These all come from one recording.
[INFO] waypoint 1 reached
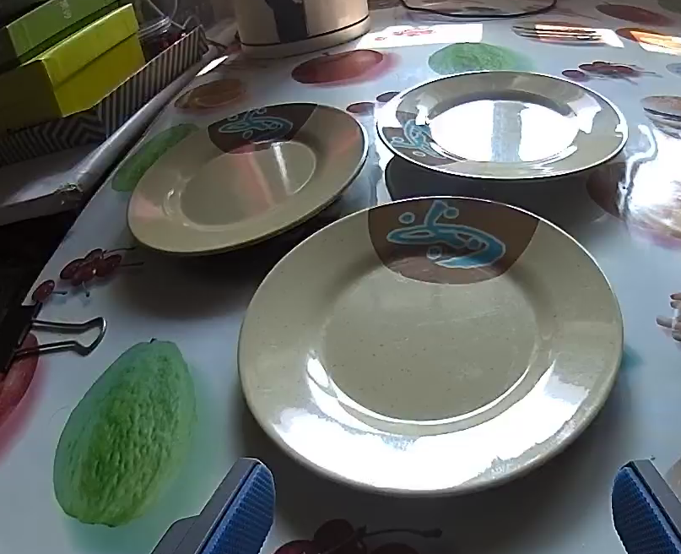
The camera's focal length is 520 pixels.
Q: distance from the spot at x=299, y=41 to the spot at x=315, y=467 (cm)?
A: 44.8 centimetres
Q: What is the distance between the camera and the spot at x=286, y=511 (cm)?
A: 16.3 centimetres
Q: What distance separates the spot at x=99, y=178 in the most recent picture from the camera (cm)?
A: 43.6 centimetres
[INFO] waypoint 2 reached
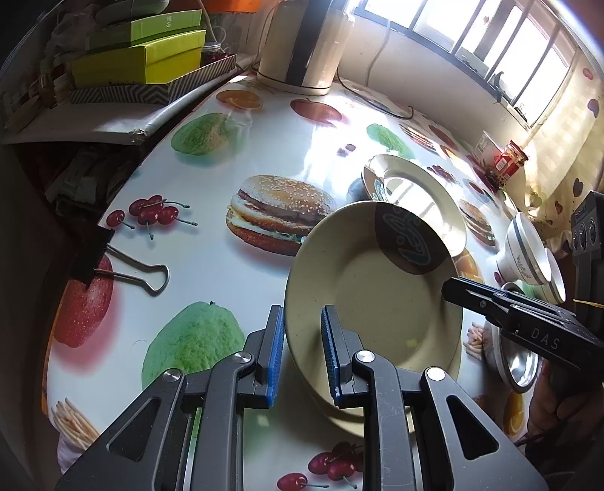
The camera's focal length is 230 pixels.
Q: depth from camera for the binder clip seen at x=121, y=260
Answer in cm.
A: 13.7 centimetres
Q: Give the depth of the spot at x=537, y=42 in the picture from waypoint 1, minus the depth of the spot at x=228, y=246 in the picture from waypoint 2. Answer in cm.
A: 26.8 centimetres
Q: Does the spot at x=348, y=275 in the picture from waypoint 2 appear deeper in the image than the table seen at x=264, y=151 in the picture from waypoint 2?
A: no
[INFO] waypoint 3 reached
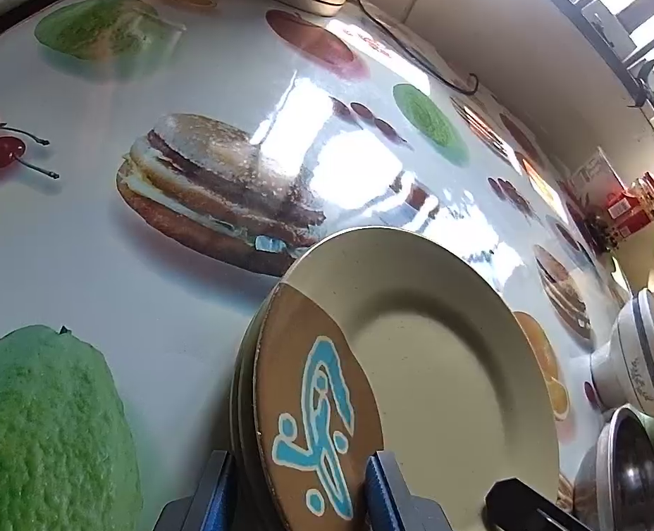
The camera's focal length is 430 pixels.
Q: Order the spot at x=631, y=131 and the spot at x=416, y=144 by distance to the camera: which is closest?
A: the spot at x=416, y=144
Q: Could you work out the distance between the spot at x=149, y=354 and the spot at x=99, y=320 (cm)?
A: 2.0 centimetres
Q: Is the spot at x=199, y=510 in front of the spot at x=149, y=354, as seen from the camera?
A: yes
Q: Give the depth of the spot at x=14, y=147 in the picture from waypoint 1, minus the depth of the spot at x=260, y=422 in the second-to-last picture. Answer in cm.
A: 37.2 centimetres
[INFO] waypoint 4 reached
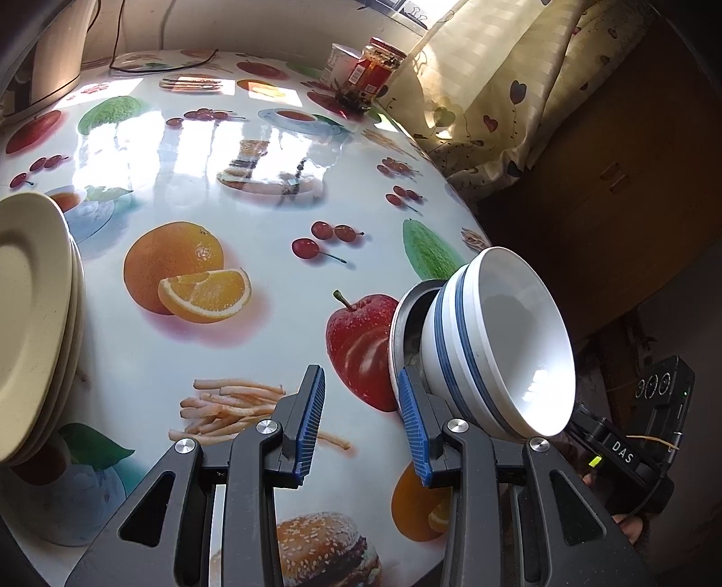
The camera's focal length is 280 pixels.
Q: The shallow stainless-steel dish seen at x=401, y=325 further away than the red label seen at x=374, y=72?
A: no
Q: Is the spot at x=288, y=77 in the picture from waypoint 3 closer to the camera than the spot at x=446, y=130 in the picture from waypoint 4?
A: yes
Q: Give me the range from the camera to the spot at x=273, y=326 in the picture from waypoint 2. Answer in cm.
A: 10.0 centimetres
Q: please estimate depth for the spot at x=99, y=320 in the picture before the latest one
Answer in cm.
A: 12.1 centimetres
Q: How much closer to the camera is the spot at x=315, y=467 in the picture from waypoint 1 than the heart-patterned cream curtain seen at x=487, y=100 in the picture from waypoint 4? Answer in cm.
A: 35.8 centimetres
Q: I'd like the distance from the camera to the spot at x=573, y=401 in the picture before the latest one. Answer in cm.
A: 26.6 centimetres
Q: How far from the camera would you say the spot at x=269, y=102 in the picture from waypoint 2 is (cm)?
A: 29.2 centimetres
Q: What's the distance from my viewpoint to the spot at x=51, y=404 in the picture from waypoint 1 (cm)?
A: 22.3 centimetres
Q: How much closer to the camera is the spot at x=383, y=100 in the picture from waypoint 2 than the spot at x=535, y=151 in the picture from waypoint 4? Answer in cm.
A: 29.8 centimetres
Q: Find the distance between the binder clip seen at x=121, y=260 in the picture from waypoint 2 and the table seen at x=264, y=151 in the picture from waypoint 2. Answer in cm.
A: 17.5 centimetres
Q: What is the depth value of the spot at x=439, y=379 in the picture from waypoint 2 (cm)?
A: 6.0 centimetres
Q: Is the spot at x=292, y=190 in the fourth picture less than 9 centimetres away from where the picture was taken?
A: no
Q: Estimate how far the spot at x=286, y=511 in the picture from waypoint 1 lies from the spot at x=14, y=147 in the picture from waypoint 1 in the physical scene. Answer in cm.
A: 52.6 centimetres
